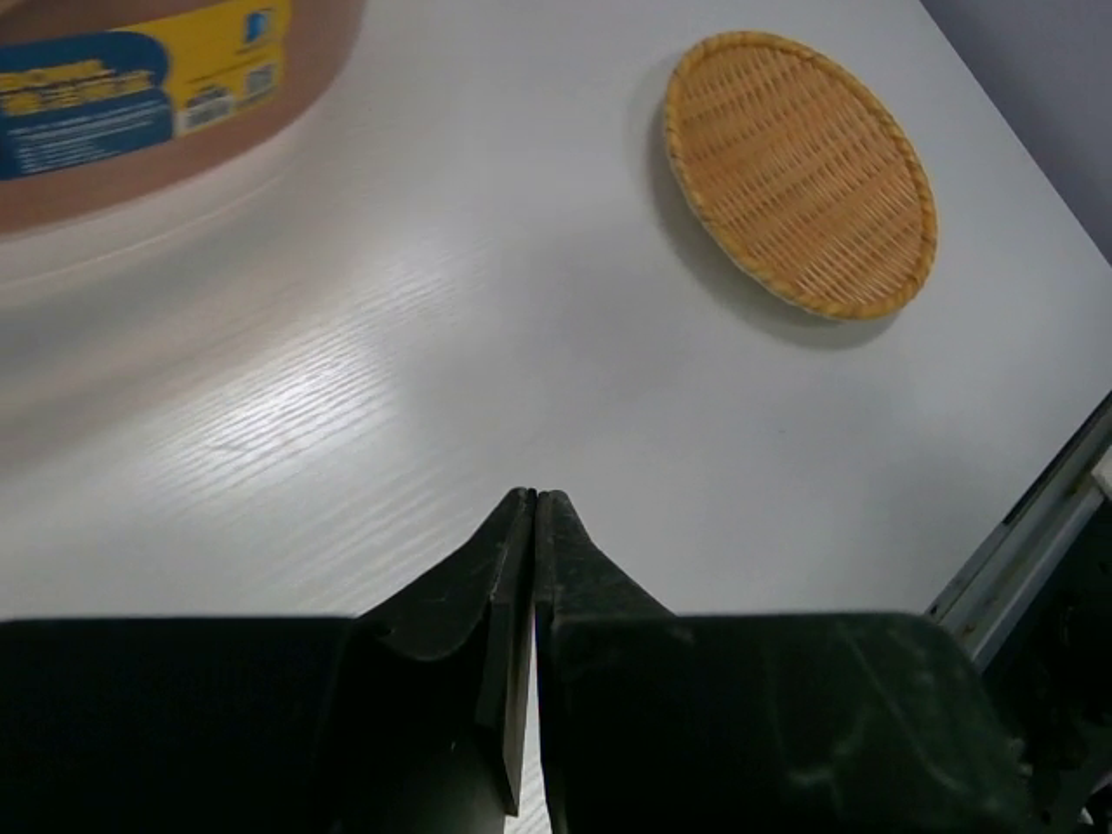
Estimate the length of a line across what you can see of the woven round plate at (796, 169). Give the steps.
Actual size: about 17.6 cm
Opposite edges: (695, 48), (906, 301)
Size in the image = sqrt((906 - 695)^2 + (301 - 48)^2) = 329 px
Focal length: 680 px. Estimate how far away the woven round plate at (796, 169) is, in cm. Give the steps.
Distance from the camera = focal length * actual size / size in the image = 680 * 17.6 / 329 = 36.4 cm
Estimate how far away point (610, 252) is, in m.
0.323
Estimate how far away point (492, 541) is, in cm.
10.8
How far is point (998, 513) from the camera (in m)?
0.369
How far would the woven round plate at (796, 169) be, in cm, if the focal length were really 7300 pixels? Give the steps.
Distance from the camera = focal length * actual size / size in the image = 7300 * 17.6 / 329 = 390.5 cm
